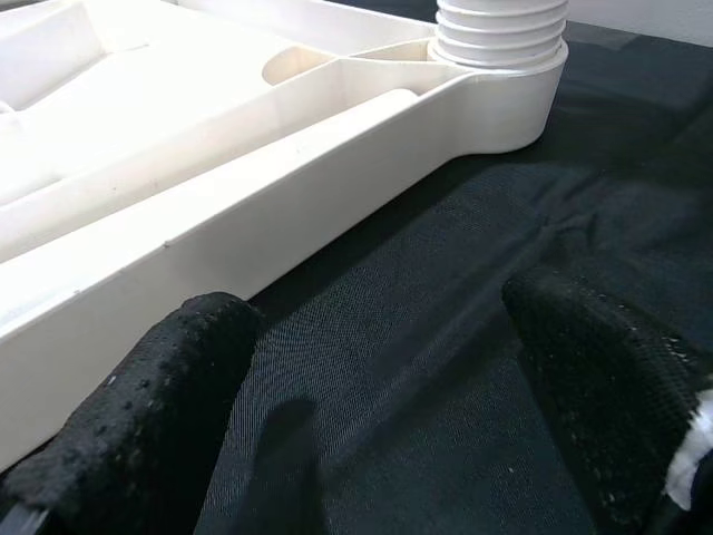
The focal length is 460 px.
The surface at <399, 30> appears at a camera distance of 212 mm.
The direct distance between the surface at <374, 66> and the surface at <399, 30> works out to 39 mm.
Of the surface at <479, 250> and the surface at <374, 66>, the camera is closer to the surface at <479, 250>.
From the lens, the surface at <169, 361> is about 67 mm away.
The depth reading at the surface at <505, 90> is 172 mm.
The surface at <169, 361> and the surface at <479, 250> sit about 114 mm from each other.
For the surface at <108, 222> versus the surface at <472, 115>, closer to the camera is the surface at <108, 222>.
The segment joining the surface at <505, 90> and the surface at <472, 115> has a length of 15 mm.
